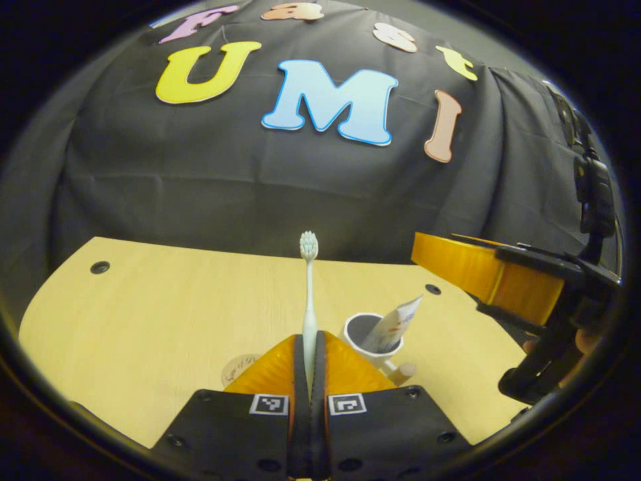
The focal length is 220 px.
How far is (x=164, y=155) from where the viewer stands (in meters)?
0.478

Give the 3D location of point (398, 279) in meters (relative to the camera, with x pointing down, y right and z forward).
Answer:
(0.136, 0.244, 0.628)

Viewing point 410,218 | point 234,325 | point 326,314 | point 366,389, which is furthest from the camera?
point 410,218

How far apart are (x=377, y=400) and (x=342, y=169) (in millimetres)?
666

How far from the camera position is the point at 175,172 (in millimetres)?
513

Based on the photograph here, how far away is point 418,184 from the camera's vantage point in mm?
680

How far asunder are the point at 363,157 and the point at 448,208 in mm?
409

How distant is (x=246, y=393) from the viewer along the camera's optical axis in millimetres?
59

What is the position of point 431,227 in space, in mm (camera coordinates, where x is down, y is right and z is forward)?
(-60, 432, 756)

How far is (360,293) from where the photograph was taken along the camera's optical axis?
1.703 feet

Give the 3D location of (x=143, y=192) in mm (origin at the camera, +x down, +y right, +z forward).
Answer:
(-186, -570, 499)

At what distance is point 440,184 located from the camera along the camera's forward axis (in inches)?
26.83

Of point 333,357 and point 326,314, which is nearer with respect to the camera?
point 333,357

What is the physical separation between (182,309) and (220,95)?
660 mm

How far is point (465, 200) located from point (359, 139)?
0.530m

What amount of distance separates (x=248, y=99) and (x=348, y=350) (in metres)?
0.700

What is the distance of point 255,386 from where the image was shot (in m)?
0.070

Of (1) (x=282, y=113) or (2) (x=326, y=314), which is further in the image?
(1) (x=282, y=113)

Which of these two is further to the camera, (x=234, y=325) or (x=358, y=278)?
(x=358, y=278)

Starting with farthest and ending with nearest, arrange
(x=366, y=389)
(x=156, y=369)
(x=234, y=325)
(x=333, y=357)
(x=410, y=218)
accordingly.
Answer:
(x=410, y=218) > (x=234, y=325) > (x=156, y=369) > (x=333, y=357) > (x=366, y=389)

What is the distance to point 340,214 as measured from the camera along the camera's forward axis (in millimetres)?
703

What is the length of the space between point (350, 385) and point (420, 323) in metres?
0.448

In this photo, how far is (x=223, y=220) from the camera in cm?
61.7
